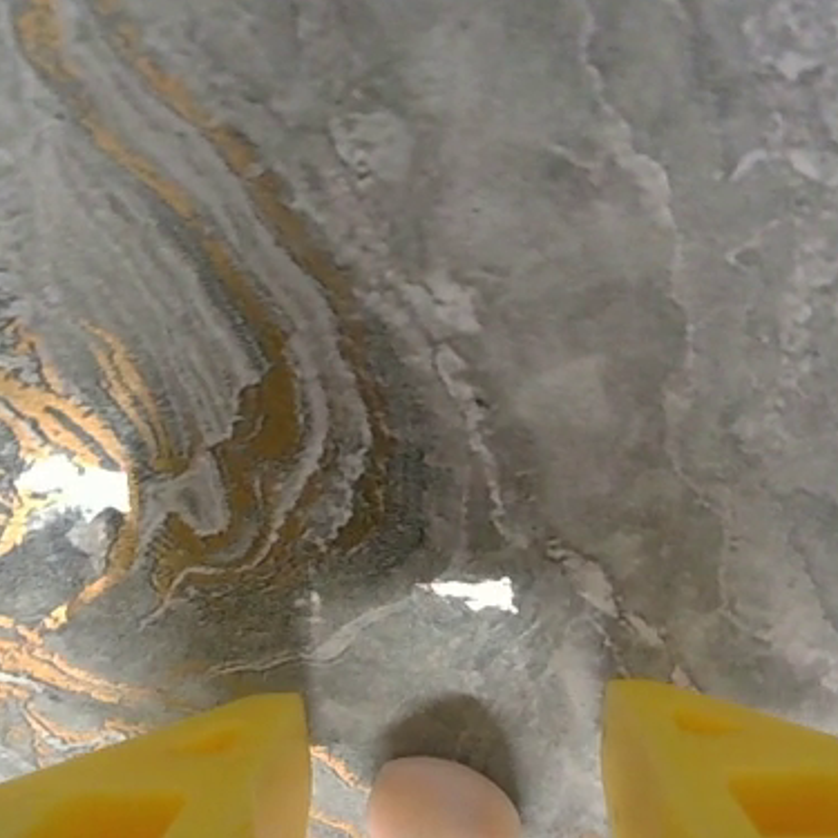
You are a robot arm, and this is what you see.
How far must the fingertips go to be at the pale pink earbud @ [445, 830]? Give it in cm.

1.1 centimeters

